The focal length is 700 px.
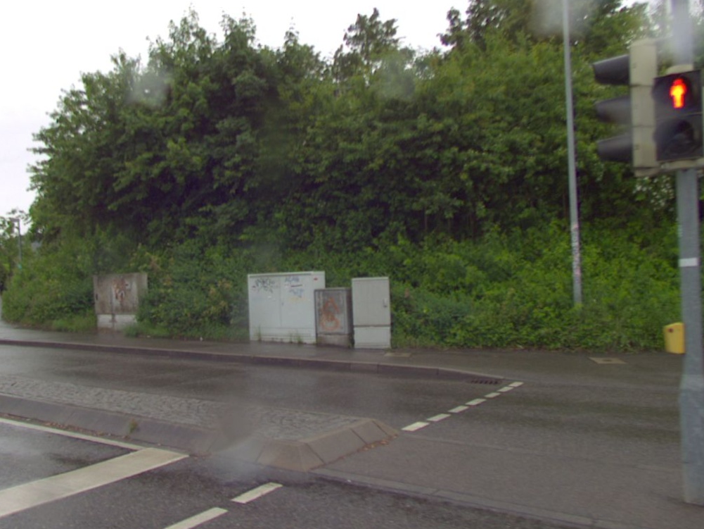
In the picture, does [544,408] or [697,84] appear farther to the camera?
[544,408]

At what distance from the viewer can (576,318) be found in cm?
1537

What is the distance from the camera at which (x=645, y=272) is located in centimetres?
1654

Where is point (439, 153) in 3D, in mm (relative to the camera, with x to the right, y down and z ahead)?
(2051, -2589, 17746)

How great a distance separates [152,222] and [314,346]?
8889 mm

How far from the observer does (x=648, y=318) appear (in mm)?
15369

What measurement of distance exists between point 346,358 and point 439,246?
5.13 metres

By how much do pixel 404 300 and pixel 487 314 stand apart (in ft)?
6.05

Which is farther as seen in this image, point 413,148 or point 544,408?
point 413,148

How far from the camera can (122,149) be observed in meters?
21.7

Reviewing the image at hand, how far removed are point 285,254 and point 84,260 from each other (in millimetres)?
6888

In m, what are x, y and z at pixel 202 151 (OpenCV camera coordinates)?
(-4.25, -3.15, 19.69)

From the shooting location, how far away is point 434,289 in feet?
55.8

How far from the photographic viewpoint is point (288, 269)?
18515mm

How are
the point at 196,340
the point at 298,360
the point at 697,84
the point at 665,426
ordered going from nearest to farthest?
the point at 697,84 < the point at 298,360 < the point at 665,426 < the point at 196,340

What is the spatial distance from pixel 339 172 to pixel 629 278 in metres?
7.08

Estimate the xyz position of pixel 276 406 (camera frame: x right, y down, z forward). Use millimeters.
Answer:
(-1678, 3090, 15680)

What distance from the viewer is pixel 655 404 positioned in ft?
31.5

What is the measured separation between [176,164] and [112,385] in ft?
35.1

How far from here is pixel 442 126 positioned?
16963 mm

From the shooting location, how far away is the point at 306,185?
63.1 feet

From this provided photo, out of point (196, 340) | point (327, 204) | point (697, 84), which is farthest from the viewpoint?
point (327, 204)
